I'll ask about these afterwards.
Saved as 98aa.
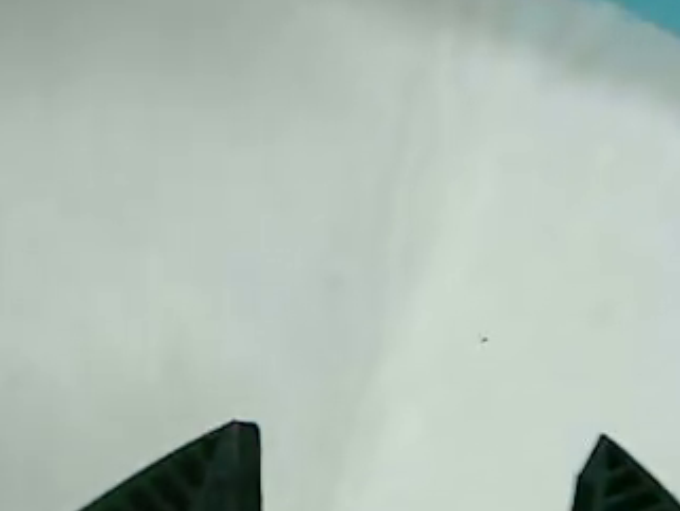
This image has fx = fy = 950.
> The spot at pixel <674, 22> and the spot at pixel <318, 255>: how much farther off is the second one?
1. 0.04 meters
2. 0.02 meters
1.
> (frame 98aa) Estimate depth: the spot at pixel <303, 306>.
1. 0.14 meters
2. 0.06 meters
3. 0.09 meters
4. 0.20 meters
4.
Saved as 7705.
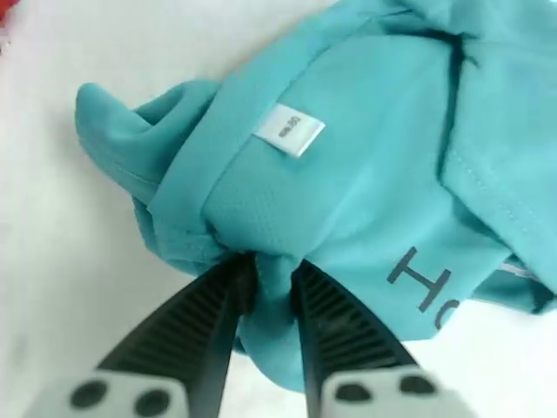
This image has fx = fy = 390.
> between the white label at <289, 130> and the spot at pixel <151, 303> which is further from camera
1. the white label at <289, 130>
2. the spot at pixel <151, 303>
2.
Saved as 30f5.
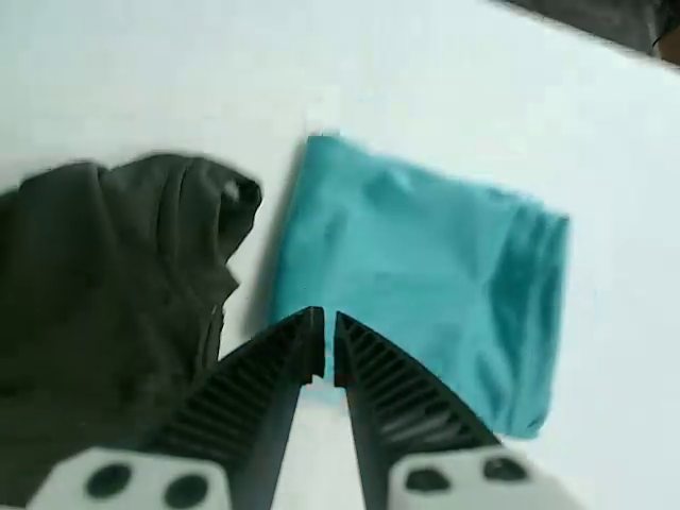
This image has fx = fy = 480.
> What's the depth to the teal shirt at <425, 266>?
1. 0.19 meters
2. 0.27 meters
2.
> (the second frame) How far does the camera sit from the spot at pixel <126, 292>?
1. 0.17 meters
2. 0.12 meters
1.
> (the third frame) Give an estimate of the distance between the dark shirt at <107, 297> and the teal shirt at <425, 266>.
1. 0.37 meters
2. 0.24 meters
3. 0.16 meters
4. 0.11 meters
3.
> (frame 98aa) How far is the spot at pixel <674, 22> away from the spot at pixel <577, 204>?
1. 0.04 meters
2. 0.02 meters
1.
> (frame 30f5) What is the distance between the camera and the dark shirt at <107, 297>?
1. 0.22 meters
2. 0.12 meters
1.
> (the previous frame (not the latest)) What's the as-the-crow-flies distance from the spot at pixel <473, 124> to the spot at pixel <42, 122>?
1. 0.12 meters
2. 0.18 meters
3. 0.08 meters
2.
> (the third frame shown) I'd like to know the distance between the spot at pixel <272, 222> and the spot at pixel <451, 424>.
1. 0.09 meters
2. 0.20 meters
2.
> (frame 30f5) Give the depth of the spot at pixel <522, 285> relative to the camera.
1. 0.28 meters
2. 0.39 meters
1.
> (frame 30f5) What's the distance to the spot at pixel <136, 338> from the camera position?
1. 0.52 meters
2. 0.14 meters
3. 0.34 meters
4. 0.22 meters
4.
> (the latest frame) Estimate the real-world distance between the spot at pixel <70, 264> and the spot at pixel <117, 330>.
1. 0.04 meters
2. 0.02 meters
1.
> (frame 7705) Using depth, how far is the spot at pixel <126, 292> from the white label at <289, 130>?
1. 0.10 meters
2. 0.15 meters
1.
